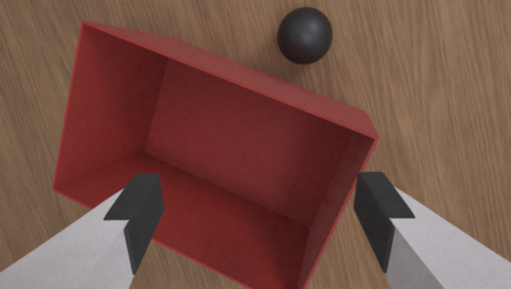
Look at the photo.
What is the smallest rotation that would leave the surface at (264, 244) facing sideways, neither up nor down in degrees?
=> 0 degrees
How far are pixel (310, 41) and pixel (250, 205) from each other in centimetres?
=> 14.6 centimeters
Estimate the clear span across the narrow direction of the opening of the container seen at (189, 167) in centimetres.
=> 10.9 centimeters
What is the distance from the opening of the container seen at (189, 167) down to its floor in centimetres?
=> 10.4 centimeters
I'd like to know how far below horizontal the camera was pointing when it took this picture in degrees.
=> 71 degrees
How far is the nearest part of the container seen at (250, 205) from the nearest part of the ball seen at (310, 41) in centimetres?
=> 1.6 centimeters
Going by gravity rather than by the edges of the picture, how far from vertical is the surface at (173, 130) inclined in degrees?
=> 90 degrees
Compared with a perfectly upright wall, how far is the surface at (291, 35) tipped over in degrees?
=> 69 degrees
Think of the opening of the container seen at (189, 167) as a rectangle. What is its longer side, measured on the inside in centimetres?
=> 17.0 centimeters
